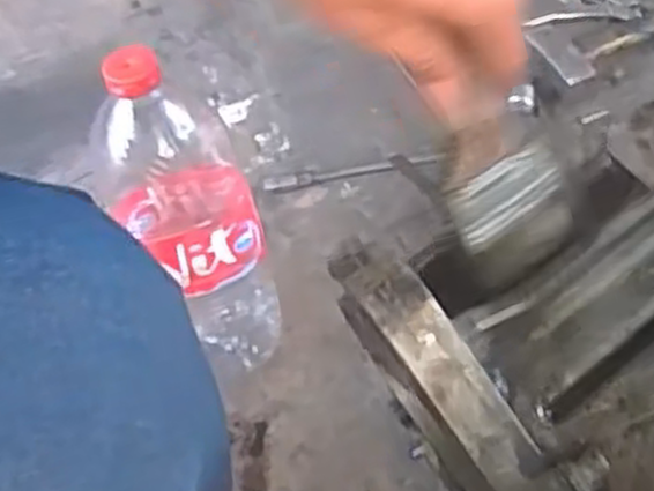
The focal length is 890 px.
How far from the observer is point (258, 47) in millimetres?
1045

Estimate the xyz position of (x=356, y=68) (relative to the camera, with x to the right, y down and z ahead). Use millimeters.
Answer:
(33, -196, 986)

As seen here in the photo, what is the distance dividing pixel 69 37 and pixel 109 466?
0.994 m

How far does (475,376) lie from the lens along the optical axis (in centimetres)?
30.1

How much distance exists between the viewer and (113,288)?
24.7 cm

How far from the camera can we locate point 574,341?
0.328 m

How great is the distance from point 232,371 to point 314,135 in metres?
0.269

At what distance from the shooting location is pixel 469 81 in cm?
28.3

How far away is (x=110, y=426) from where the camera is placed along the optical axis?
0.736 feet

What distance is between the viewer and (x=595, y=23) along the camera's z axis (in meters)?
0.994

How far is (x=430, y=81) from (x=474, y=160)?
0.119ft

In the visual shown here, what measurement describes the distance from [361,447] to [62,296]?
20.75 inches

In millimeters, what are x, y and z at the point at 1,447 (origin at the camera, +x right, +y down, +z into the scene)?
(-65, 40, 208)

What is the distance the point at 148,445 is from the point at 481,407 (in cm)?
11.4

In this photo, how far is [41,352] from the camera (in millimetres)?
221

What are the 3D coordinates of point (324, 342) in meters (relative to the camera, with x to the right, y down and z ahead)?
(0.001, 0.081, 0.801)

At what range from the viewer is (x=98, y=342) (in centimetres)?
23.2

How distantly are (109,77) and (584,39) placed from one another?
0.604m
